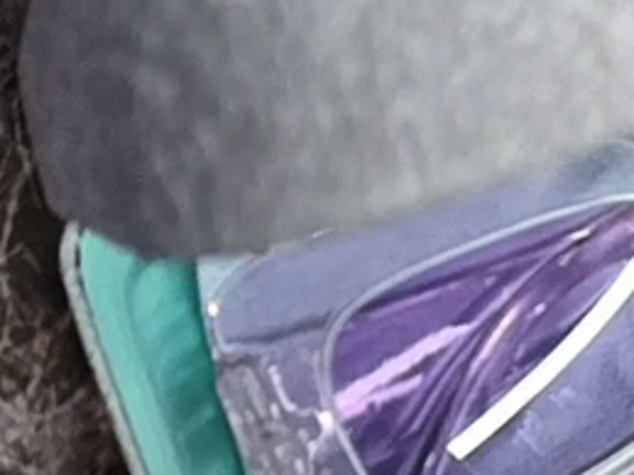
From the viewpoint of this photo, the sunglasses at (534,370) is 9.6cm away.
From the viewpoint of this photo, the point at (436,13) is 2.8cm away.
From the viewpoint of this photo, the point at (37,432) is 10.2cm away.
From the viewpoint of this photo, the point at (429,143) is 2.8cm away.
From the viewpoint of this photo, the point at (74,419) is 10.4cm away.
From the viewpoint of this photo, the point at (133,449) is 9.6cm away.
